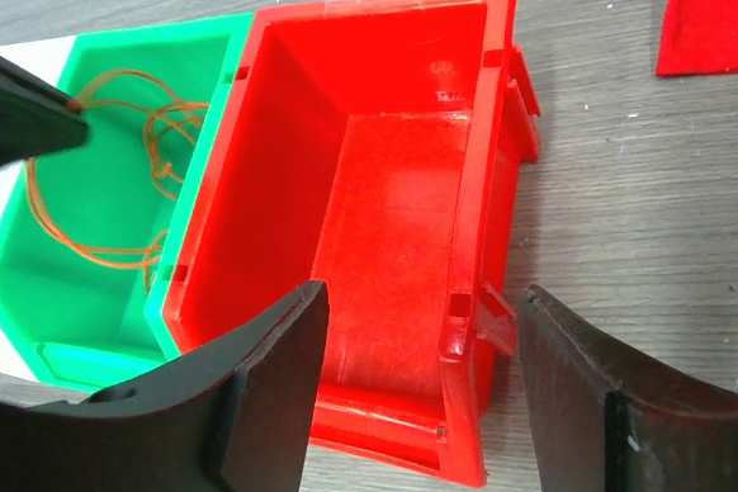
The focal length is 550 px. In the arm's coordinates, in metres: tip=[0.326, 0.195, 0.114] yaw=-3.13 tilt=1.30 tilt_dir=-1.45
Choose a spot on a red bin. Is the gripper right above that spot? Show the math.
Red bin: at (378, 137)
Spot straight below the gripper: (447, 316)
Gap right in the picture: about -0.062 m
Gap up in the picture: about 0.120 m
Picture right, in the arm's axes = (cos(yaw), sin(yaw)) = (cos(-3.13), sin(-3.13)) = (-1.000, -0.012)
Picture up, in the arm's axes = (-sin(yaw), cos(yaw)) = (0.012, -1.000)
Move = gap right * picture right + gap up * picture up = -0.062 * (-1.000, -0.012) + 0.120 * (0.012, -1.000) = (0.063, -0.119) m
New position = tip + move = (0.326, 0.195) + (0.063, -0.119) = (0.389, 0.076) m
Distance to move = sqrt(0.063^2 + (-0.119)^2) = 0.135 m
Lined up (within 0.02 m)? 0.135 >= 0.02, so no
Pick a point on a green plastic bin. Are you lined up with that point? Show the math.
Green plastic bin: at (65, 304)
Spot straight below the gripper: (447, 316)
Gap right in the picture: about -0.224 m
Gap up in the picture: about 0.035 m
Picture right, in the arm's axes = (cos(yaw), sin(yaw)) = (cos(-3.13), sin(-3.13)) = (-1.000, -0.012)
Picture up, in the arm's axes = (-sin(yaw), cos(yaw)) = (0.012, -1.000)
Move = gap right * picture right + gap up * picture up = -0.224 * (-1.000, -0.012) + 0.035 * (0.012, -1.000) = (0.224, -0.032) m
New position = tip + move = (0.326, 0.195) + (0.224, -0.032) = (0.550, 0.163) m
Distance to move = sqrt(0.224^2 + (-0.032)^2) = 0.226 m
Lined up (within 0.02 m)? 0.226 >= 0.02, so no
